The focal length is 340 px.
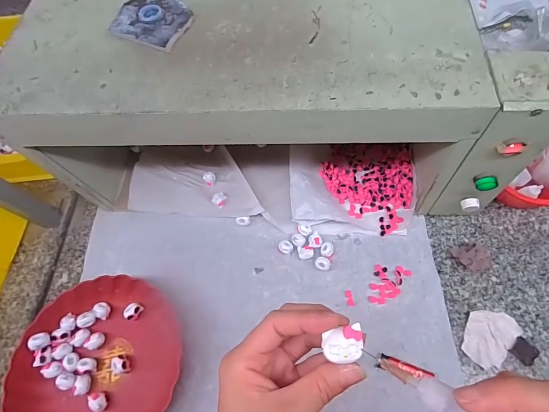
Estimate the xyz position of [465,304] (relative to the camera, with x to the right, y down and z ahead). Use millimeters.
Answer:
(298, 153, 516)

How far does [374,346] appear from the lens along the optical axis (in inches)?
20.22

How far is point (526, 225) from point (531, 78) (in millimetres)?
320

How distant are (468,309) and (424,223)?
14.8 cm

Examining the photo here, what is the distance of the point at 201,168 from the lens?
650mm

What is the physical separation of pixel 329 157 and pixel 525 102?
34.5cm

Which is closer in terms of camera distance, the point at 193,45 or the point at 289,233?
the point at 193,45

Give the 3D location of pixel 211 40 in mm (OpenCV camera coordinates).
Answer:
(-75, -203, 408)

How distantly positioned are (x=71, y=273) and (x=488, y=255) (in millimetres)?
712

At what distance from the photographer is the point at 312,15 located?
0.404 meters

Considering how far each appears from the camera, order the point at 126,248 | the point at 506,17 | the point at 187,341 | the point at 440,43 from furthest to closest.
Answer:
the point at 506,17 → the point at 126,248 → the point at 187,341 → the point at 440,43

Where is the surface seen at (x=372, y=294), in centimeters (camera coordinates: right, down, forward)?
(15.8, 14.0, 54.1)

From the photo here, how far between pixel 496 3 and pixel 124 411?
110.5cm

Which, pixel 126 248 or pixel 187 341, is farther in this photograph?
pixel 126 248

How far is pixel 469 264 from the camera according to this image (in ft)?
1.699

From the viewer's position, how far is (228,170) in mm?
651

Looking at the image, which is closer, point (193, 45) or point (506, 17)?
point (193, 45)

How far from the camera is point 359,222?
0.578m

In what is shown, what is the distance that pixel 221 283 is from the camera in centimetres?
58.1

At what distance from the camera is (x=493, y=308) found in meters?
0.507

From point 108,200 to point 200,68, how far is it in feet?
1.215

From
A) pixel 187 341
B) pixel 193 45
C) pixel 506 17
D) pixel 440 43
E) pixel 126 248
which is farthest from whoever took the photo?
pixel 506 17

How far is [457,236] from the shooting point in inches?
22.06
